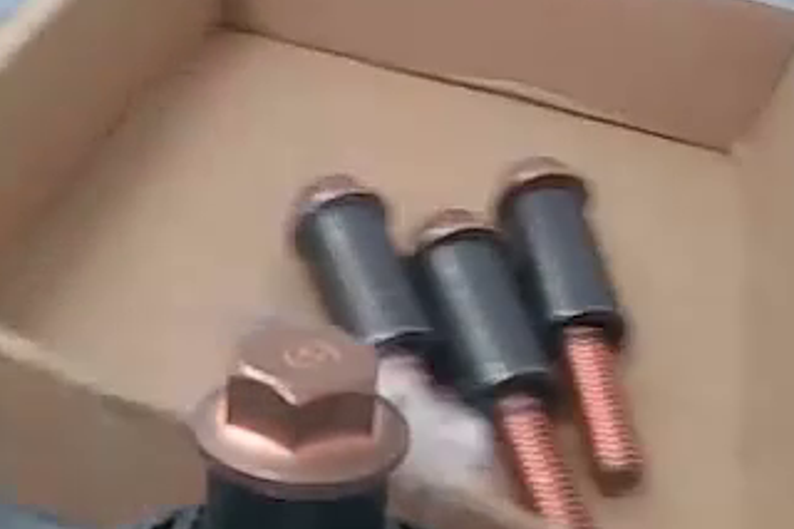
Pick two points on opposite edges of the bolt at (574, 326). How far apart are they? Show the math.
True span ≈ 1.4 cm
Edge pixels: (549, 334), (620, 313)
Apparent span = √((620 - 549)² + (334 - 313)²) = 74 px
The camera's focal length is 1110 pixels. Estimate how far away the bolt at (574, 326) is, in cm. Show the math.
Distance from the camera = focal length · true span / apparent span = 1110 · 1.4 / 74 = 21.0 cm
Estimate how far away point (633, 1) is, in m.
0.257
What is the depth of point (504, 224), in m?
0.224
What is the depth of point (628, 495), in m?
0.196
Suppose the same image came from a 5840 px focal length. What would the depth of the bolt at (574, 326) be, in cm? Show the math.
Distance from the camera = focal length · true span / apparent span = 5840 · 1.4 / 74 = 110.5 cm
